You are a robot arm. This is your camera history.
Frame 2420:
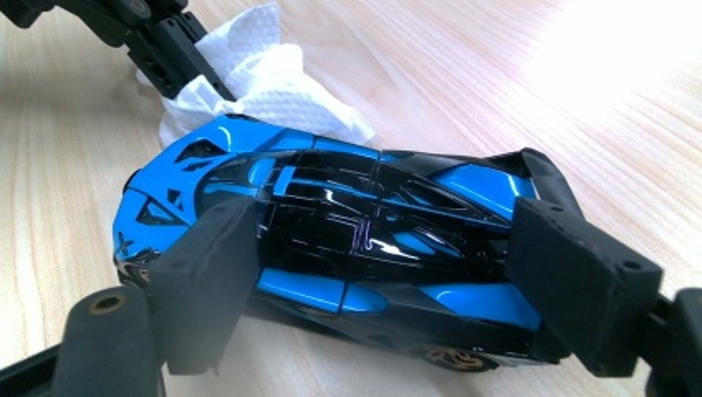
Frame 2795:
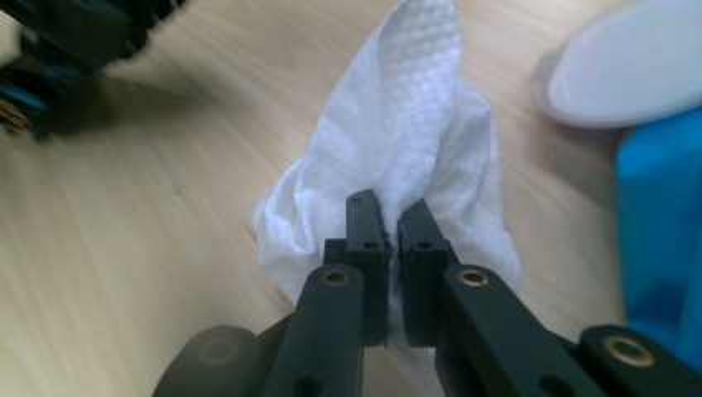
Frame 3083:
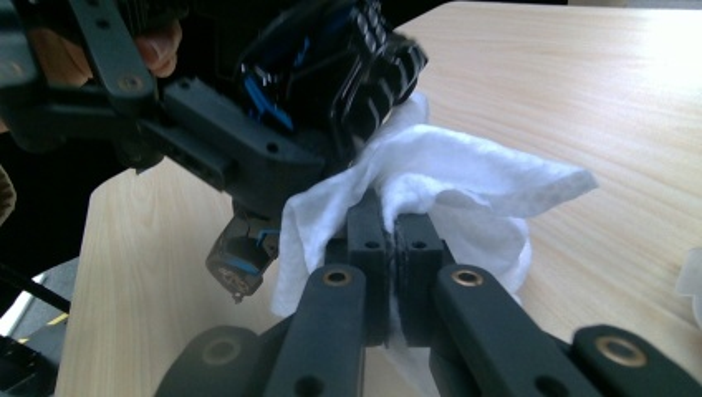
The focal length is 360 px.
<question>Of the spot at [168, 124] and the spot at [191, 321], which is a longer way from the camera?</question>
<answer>spot at [191, 321]</answer>
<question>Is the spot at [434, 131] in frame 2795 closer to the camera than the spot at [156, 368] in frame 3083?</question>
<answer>yes</answer>
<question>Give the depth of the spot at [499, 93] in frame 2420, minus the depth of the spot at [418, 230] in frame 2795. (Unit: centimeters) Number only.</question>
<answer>11.2</answer>
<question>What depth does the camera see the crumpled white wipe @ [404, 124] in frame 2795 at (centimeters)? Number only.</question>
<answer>10.1</answer>
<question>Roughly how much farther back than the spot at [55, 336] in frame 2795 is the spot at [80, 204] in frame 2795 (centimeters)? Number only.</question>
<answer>3.5</answer>
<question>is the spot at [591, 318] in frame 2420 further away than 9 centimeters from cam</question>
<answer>no</answer>
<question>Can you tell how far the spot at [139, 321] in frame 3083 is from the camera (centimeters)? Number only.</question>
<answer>25.2</answer>
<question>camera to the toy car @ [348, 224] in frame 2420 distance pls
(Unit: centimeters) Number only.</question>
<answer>10.1</answer>
